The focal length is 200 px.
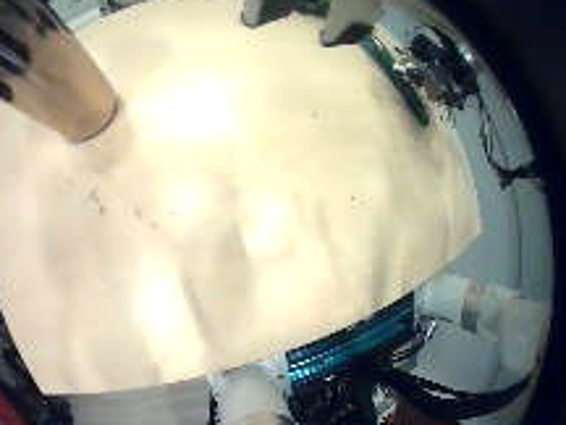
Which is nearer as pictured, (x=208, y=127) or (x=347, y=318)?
(x=208, y=127)

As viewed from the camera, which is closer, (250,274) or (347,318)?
(250,274)

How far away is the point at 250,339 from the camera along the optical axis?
230 millimetres

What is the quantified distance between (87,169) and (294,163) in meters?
0.28

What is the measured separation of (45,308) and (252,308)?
12.89 inches

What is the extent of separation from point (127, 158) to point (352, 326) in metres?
0.47

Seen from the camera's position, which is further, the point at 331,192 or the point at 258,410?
the point at 331,192

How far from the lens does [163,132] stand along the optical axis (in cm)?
22.8

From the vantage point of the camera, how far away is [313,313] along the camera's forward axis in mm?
268

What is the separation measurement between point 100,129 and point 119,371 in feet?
1.21

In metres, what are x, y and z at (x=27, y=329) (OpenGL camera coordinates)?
(-0.397, -0.166, -0.086)

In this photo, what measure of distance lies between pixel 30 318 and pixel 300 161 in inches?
19.61

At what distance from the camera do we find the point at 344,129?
32.8 cm

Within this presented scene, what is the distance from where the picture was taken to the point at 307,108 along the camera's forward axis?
0.31 m

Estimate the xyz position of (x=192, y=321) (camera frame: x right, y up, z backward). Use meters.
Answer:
(-0.107, -0.138, -0.205)

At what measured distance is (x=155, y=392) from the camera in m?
0.63

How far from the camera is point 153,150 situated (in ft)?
0.72

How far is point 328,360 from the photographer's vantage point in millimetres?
325

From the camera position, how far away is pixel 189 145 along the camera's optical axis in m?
0.24

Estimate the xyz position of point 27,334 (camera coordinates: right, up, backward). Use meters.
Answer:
(-0.400, -0.177, -0.083)
